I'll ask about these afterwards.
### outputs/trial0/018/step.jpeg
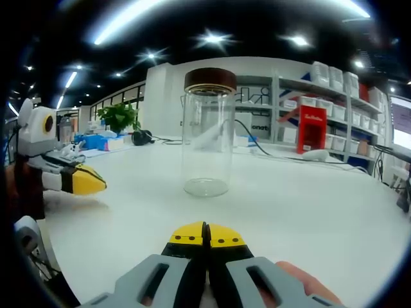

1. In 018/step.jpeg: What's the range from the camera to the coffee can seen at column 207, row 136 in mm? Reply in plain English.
Somewhere near 172 millimeters.
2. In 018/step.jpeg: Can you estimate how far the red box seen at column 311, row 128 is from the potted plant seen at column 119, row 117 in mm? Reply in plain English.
About 1119 millimeters, straight-line.
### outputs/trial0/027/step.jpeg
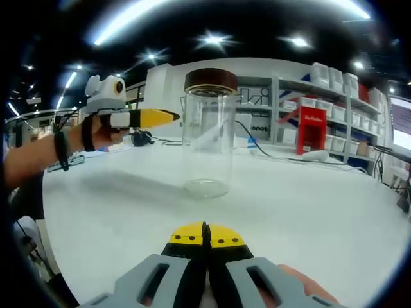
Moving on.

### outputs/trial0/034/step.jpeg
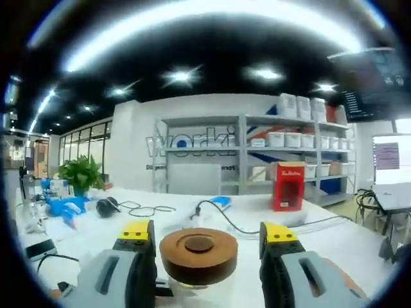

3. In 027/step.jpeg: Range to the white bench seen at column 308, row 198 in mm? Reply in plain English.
Looks like 175 millimeters.
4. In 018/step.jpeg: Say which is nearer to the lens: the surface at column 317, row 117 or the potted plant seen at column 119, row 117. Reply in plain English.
the surface at column 317, row 117
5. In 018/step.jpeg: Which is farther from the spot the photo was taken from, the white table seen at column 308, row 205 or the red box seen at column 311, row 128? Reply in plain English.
Probably the red box.
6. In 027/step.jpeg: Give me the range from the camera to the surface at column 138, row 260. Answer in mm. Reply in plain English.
73 millimeters, roughly.
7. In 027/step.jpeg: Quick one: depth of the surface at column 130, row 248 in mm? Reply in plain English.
Roughly 82 millimeters from the viewpoint.
